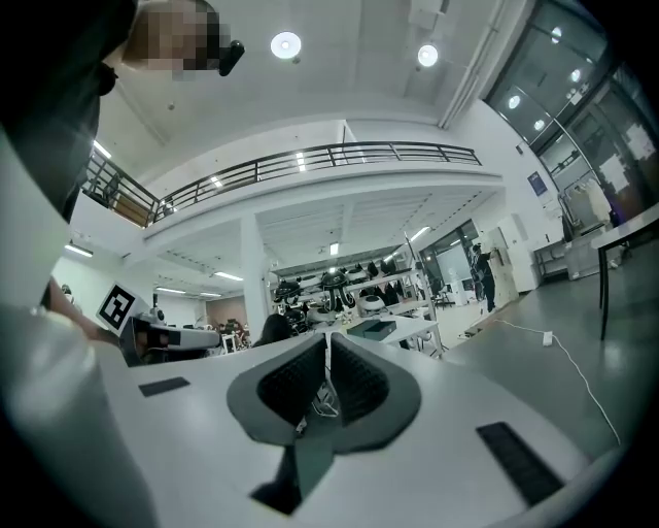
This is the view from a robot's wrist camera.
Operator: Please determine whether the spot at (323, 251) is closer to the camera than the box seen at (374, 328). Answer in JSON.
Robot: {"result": false}
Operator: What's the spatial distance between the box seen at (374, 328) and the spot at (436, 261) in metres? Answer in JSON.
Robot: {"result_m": 5.78}
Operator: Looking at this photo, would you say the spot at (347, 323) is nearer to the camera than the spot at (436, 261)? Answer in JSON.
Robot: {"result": true}
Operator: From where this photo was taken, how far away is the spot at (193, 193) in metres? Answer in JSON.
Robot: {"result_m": 2.35}
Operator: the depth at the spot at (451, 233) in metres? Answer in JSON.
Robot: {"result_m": 4.49}
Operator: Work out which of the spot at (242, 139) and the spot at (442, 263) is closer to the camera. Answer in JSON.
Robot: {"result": "spot at (242, 139)"}
